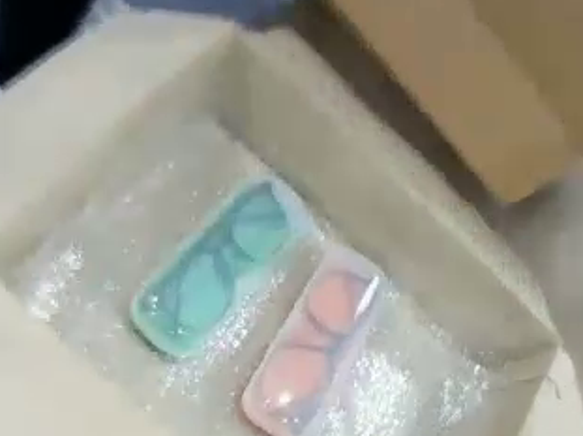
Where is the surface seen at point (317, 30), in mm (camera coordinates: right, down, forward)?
(22, -180, 637)

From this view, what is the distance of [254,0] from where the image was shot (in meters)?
1.867

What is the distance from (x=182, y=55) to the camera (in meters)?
0.454

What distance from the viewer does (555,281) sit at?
0.671 metres

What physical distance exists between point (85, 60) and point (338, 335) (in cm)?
28.9

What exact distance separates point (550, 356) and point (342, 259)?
18.8cm

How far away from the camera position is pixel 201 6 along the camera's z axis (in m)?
1.780

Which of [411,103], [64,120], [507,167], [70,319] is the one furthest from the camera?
[411,103]

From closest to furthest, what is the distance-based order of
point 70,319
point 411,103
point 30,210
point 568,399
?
point 30,210
point 70,319
point 568,399
point 411,103

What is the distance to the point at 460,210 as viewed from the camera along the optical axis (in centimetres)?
53.9

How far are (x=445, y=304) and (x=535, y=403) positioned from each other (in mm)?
113

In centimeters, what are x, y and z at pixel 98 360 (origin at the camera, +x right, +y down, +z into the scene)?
(-13.6, 9.5, 45.4)

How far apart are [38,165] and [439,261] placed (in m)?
0.313

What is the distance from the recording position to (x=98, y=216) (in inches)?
19.43

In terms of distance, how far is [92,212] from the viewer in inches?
19.43

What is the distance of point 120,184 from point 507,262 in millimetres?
315

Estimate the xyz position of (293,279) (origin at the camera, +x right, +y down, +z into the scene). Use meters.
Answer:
(0.001, 0.049, 0.545)

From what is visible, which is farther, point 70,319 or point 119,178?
point 119,178

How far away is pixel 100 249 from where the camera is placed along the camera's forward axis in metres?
0.485

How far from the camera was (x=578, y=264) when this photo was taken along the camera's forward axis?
69.9 centimetres

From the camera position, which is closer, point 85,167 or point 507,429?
point 85,167

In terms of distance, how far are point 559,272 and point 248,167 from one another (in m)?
0.353

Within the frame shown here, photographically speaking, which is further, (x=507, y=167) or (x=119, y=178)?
(x=507, y=167)
